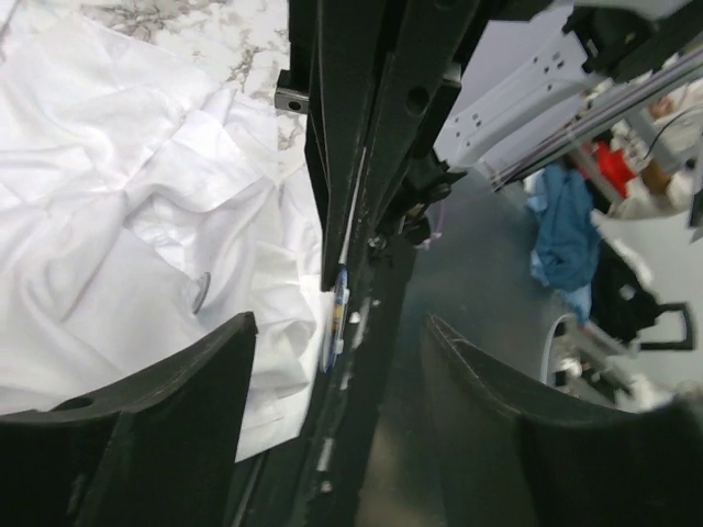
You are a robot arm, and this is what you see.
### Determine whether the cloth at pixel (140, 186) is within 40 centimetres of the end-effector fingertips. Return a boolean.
True

